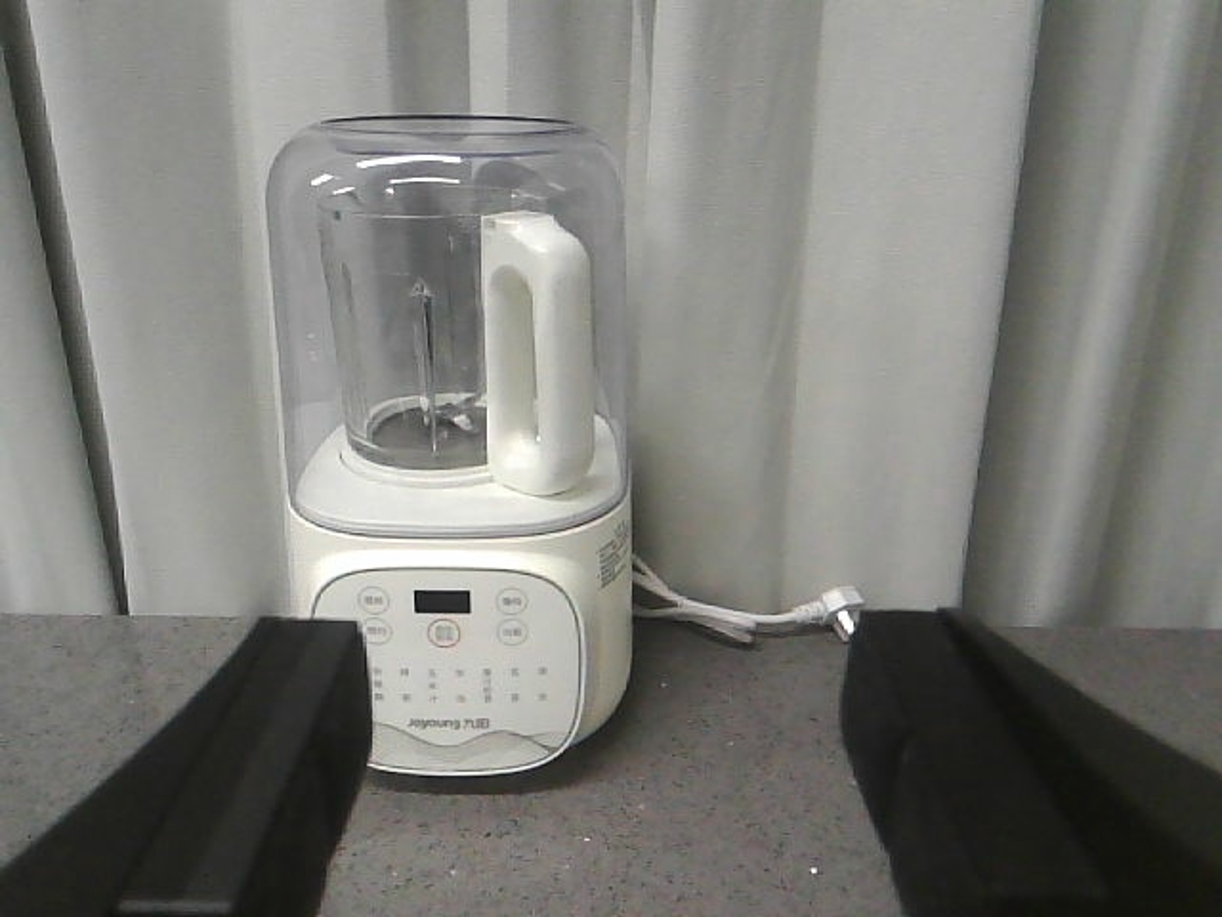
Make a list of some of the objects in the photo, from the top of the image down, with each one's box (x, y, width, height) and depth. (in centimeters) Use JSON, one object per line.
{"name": "gray curtain", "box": [0, 0, 1222, 625], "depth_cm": 64.9}
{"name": "white blender", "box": [267, 117, 365, 659], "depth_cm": 52.5}

